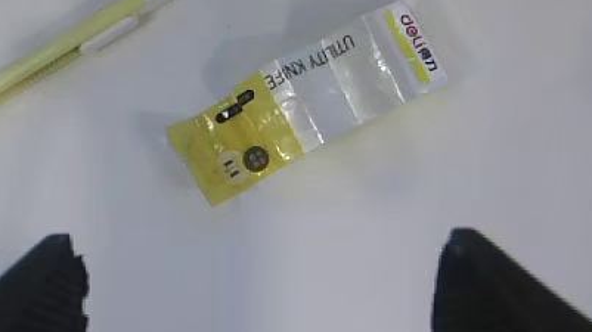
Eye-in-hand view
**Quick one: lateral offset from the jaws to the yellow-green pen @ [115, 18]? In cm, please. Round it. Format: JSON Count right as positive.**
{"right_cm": -6}

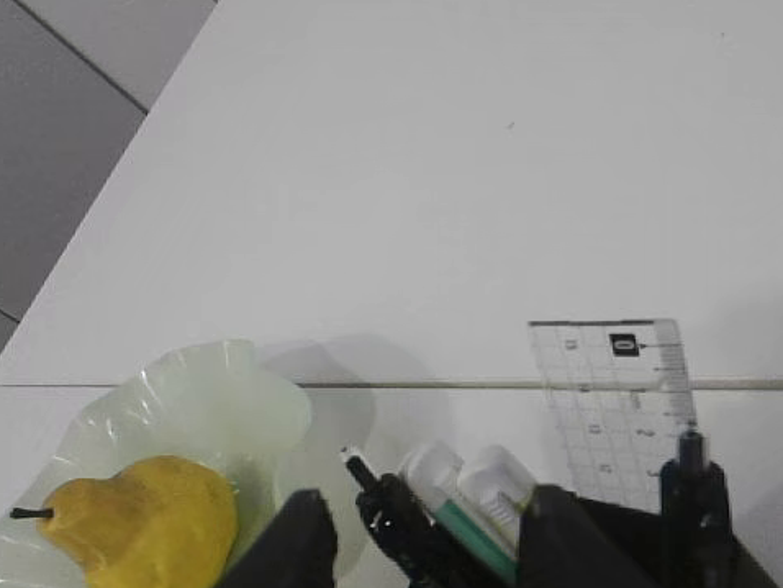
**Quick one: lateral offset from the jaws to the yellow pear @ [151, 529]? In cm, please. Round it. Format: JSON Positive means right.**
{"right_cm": -11}

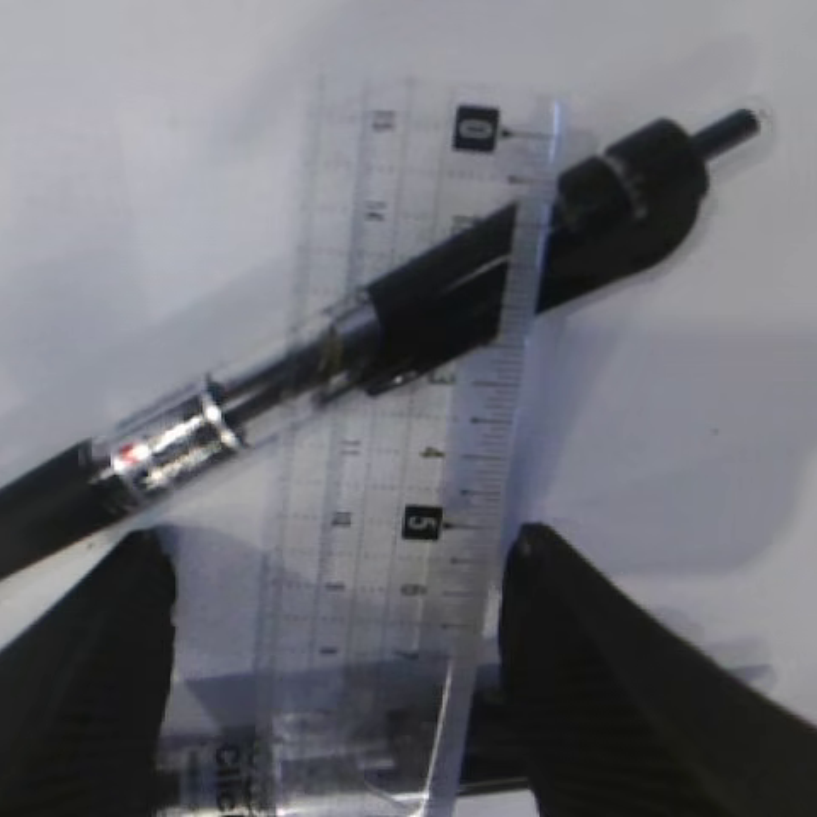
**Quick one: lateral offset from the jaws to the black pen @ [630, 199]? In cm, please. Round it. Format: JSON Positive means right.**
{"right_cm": 4}

